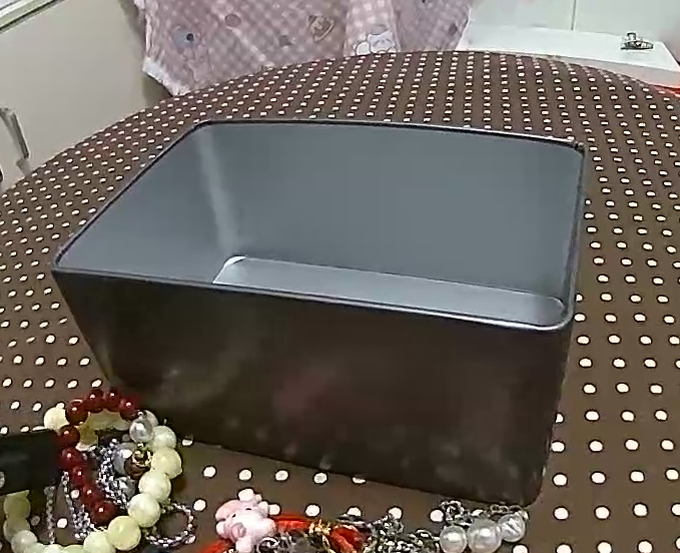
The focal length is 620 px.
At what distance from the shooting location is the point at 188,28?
114.7cm

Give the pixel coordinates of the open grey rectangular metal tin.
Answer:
(336, 289)

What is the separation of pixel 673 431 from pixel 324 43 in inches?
40.66

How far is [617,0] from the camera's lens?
1504 mm

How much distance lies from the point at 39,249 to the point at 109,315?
178mm

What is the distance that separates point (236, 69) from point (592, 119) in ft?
3.100

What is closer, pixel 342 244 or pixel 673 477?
pixel 673 477

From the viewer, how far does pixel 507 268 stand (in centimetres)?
22.5

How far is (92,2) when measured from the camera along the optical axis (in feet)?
3.248

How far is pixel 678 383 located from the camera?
187 mm

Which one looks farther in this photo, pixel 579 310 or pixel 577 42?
pixel 577 42

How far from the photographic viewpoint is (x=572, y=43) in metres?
1.477

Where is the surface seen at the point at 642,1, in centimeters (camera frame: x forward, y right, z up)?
(147.7, 80.4, 81.5)

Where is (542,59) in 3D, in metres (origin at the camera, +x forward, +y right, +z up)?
(0.436, 0.147, 0.171)

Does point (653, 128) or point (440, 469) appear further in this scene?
point (653, 128)

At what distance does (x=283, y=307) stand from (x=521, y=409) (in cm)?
5.9

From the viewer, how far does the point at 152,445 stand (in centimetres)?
18.2

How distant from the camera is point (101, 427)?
0.616 feet
